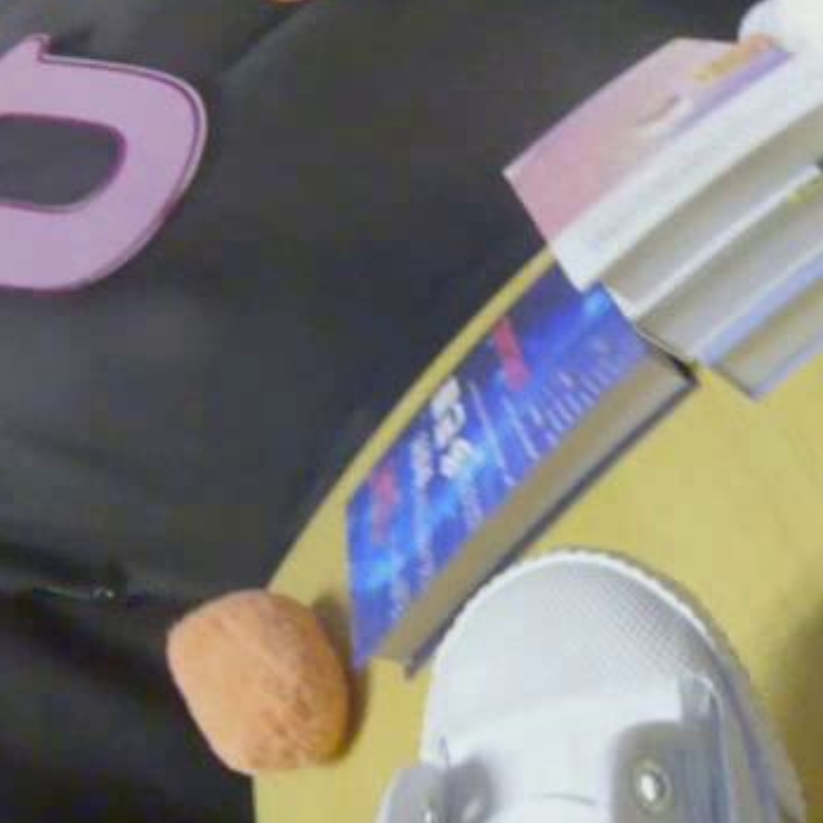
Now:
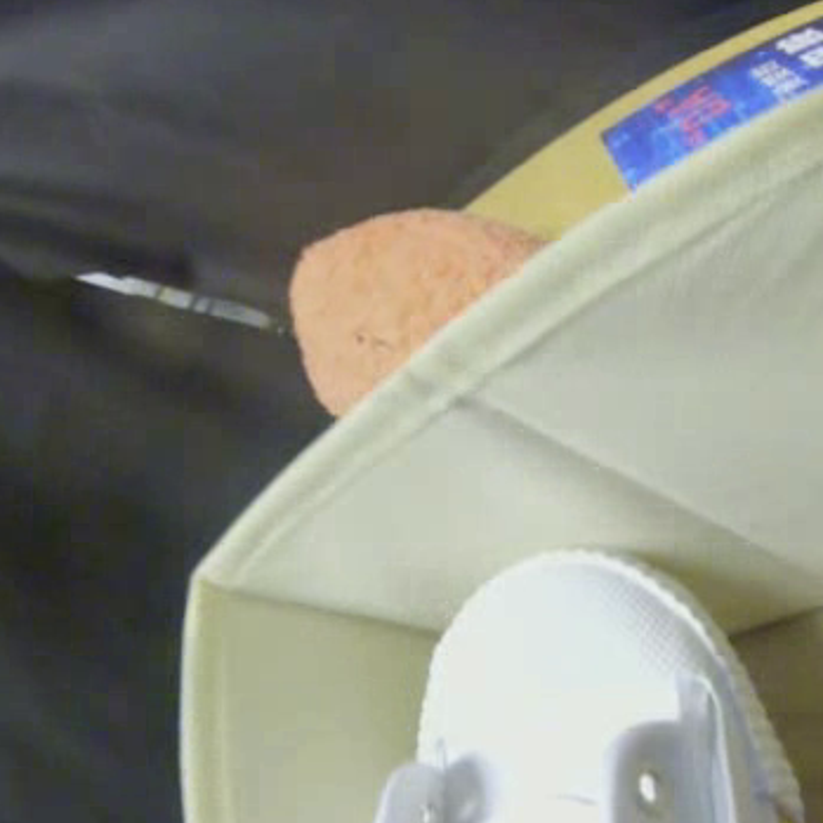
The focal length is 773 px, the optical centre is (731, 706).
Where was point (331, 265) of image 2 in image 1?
[188, 651]
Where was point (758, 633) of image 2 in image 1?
out of view
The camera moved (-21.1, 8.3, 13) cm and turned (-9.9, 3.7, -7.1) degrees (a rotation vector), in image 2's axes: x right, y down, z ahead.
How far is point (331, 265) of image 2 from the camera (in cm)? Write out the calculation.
Match in image 1: (188, 651)
Lens distortion: too large to triangulate
Depth ≈ 29.3 cm
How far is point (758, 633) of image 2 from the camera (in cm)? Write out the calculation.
Match in image 1: out of view, so can't triangulate
Depth ≈ 26.6 cm
